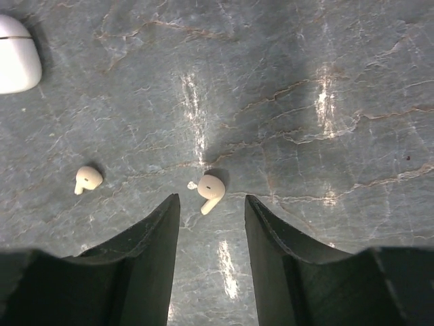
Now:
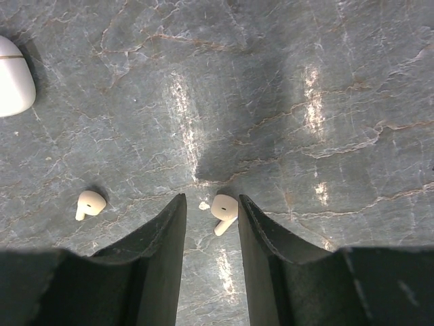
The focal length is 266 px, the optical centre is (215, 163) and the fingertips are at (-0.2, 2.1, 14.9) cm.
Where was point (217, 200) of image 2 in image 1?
[203, 179]
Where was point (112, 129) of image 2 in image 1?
[110, 109]
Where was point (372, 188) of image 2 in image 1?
[349, 175]
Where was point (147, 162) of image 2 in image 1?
[141, 142]
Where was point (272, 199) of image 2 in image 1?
[256, 181]
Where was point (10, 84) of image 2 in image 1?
[18, 62]
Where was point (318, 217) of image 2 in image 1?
[298, 201]
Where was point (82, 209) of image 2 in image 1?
[80, 183]
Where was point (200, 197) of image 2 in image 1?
[188, 177]
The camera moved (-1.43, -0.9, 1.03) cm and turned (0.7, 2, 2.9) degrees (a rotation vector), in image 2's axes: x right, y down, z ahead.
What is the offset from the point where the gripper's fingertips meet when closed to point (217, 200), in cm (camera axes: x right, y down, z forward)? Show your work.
In image 1: (203, 179)
Lens distortion: small
Without the rotation = (203, 179) rotated by (-0.7, -2, -2.9) degrees = (195, 183)
Disparity in x = 195 - 217 = -22 px
Pixels from centre = 195 - 215 = -20 px
Depth = (focal length * move right - pixels from centre * move ahead) / disparity = (266 * (-1.43) - (-20) * 1.03) / (-22) = (-380.38 - (-20.6)) / (-22) = -359.78 / (-22) = 16.4 cm
Right of the camera = (x - centre x) * depth / focal length = (217 - 215) * 16.4 / 266 = 0.1 cm
Down from the camera = (y - centre y) * depth / focal length = (200 - 163) * 16.4 / 266 = 2.3 cm
From the fingertips = (right, down, depth) - fingertips = (0.1, 2.3, 16.4) - (-0.2, 2.1, 14.9) = (0.3, 0.2, 1.5) cm
Between the fingers? maybe
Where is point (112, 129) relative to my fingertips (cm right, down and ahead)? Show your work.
In image 1: (110, 109)
Lens distortion: small
Without the rotation = (110, 109) rotated by (-0.7, -2, -2.9) degrees = (97, 117)
Disparity in x = 97 - 112 = -15 px
Pixels from centre = 97 - 215 = -118 px
Depth = (focal length * move right - pixels from centre * move ahead) / disparity = (266 * (-1.43) - (-118) * 1.03) / (-15) = (-380.38 - (-121.54)) / (-15) = -258.84 / (-15) = 17.3 cm
Right of the camera = (x - centre x) * depth / focal length = (112 - 215) * 17.3 / 266 = -6.7 cm
Down from the camera = (y - centre y) * depth / focal length = (129 - 163) * 17.3 / 266 = -2.2 cm
From the fingertips = (right, down, depth) - fingertips = (-6.7, -2.2, 17.3) - (-0.2, 2.1, 14.9) = (-6.5, -4.3, 2.4) cm
Between the fingers? no
